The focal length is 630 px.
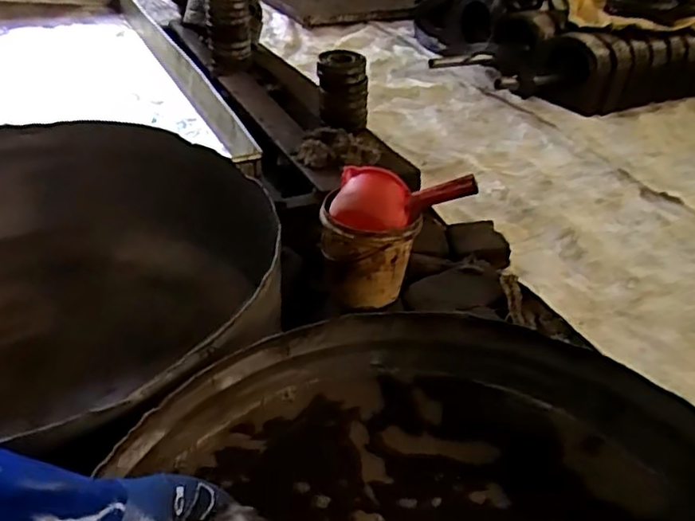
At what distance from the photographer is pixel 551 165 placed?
1723 millimetres

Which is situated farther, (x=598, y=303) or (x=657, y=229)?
(x=657, y=229)

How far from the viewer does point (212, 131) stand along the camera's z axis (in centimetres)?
147.0

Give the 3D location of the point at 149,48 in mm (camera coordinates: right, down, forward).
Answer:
(-580, -622, 1834)

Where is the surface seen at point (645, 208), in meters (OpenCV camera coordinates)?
(0.745, -0.130, 1.564)

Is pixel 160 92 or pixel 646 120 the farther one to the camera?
pixel 646 120

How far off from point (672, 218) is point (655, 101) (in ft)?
2.702

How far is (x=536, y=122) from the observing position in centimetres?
188.3

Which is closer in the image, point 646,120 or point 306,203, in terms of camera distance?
point 306,203

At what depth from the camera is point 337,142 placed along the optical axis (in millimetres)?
1416

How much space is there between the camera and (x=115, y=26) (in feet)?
6.587

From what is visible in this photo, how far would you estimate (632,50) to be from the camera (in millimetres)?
1971

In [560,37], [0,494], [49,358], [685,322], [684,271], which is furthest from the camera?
[560,37]

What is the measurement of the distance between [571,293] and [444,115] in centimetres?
88.8

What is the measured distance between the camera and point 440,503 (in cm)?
56.2

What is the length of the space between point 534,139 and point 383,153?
59.8 cm

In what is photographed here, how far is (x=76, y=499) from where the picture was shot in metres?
0.336

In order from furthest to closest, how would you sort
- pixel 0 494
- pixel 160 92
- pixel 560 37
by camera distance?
pixel 560 37
pixel 160 92
pixel 0 494

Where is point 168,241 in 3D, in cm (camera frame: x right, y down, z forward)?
(-28.4, -3.0, 99.3)

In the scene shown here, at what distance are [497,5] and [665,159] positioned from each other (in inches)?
30.55

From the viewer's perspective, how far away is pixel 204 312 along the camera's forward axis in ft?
3.084

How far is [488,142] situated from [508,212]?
0.423 meters

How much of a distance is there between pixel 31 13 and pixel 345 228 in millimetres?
1718
